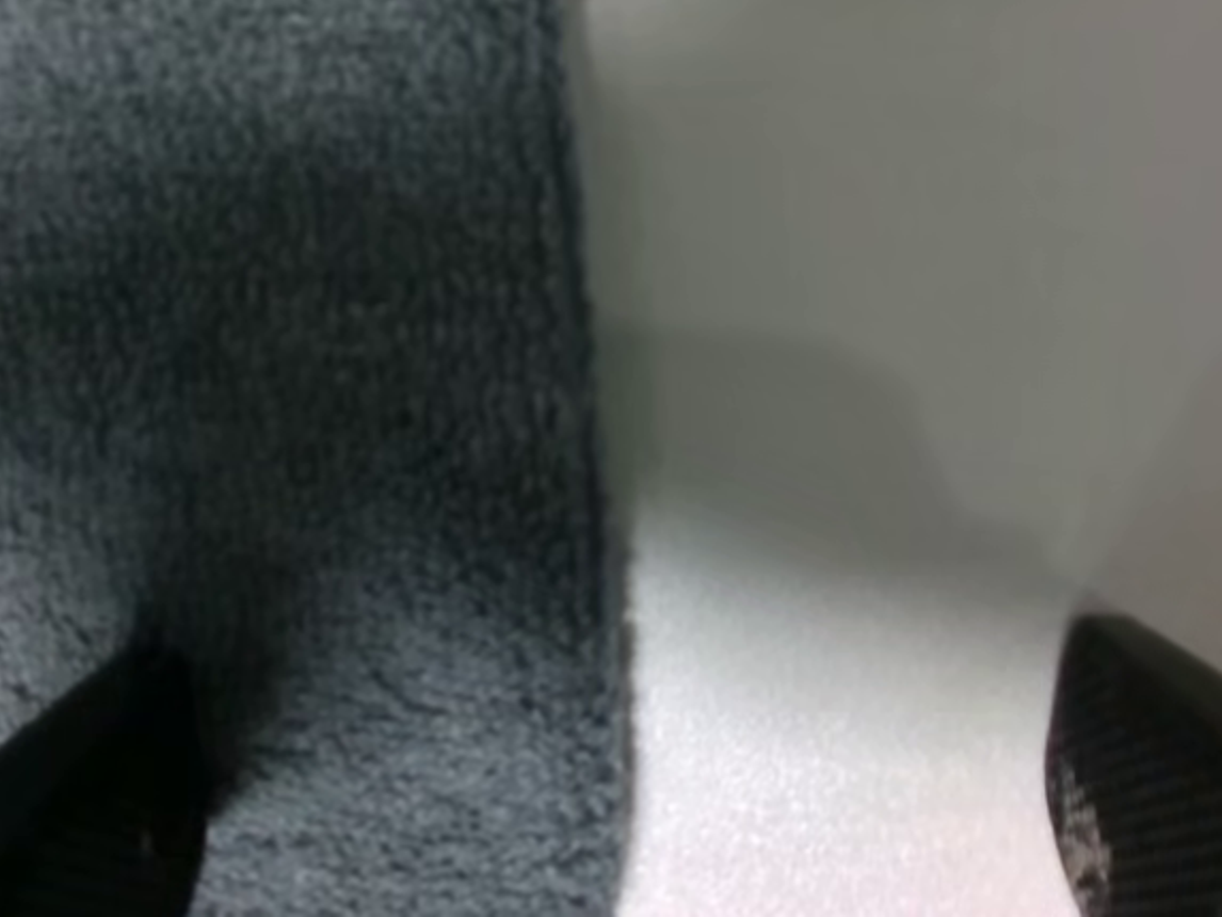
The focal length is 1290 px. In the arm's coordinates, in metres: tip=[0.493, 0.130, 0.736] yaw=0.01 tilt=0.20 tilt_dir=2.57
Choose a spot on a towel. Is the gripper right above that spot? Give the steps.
Towel: at (244, 320)
Where the gripper would land: (608, 727)
Error right in the picture: about -0.029 m
Error up in the picture: about 0.042 m
Picture right, in the arm's axes = (cos(yaw), sin(yaw)) = (cos(0.01), sin(0.01)) = (1.000, 0.010)
Picture up, in the arm's axes = (-sin(yaw), cos(yaw)) = (-0.010, 1.000)
Move = error right * picture right + error up * picture up = -0.029 * (1.000, 0.010) + 0.042 * (-0.010, 1.000) = (-0.029, 0.042) m
Goal = tip + move = (0.493, 0.130) + (-0.029, 0.042) = (0.464, 0.172) m
Length of the move = sqrt((-0.029)^2 + 0.042^2) = 0.051 m
Lined up (within 0.02 m)? 0.051 >= 0.02, so no
